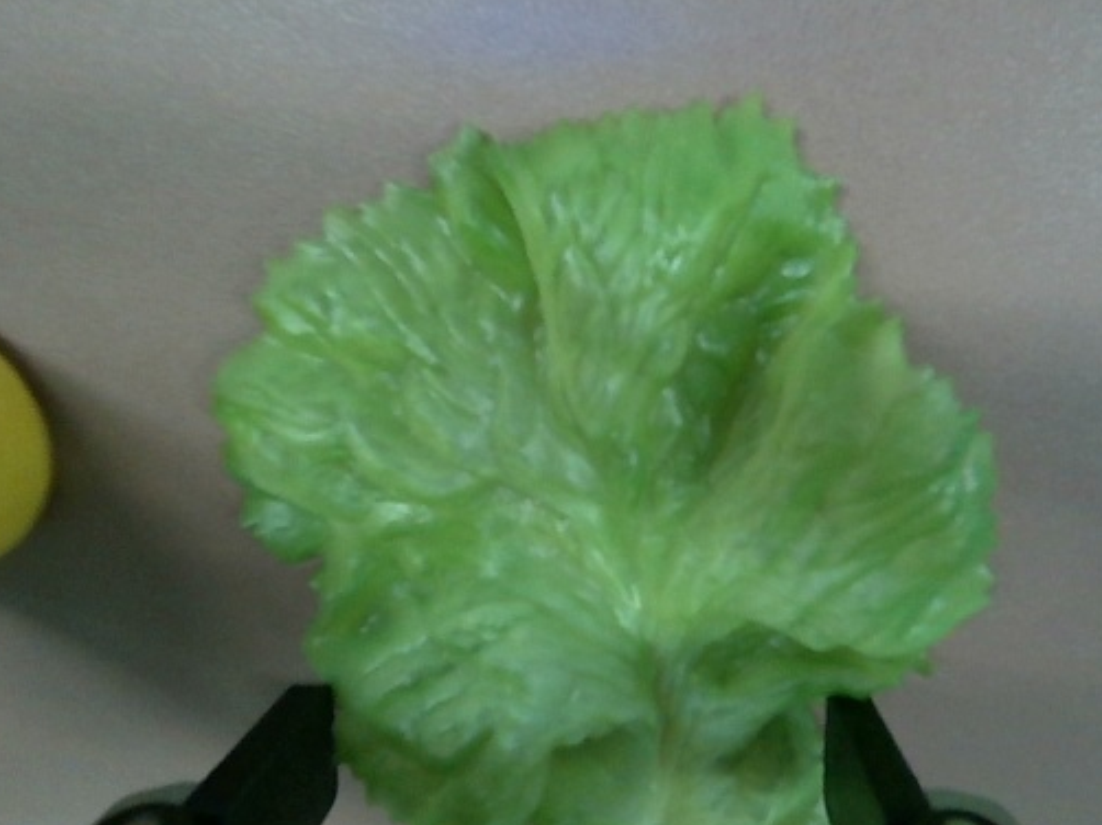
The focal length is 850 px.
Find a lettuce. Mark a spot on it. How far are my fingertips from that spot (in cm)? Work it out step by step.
Where the fingertips would meet: pixel (588, 712), depth ≈ 16.4 cm
Lettuce: pixel (615, 532), depth ≈ 12.4 cm
Ahead = object depth - fingertip depth = 12.4 - 16.4 = -4.0 cm
Right of the fingertips ≈ 0.7 cm
Down from the fingertips ≈ -4.1 cm
Straight-line distance = √(ahead² + right² + down²) = √((-4.0)² + 0.7² + (-4.1)²) = 5.8 cm
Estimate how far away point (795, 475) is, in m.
0.121
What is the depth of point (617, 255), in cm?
12.0
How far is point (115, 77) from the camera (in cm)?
12.9
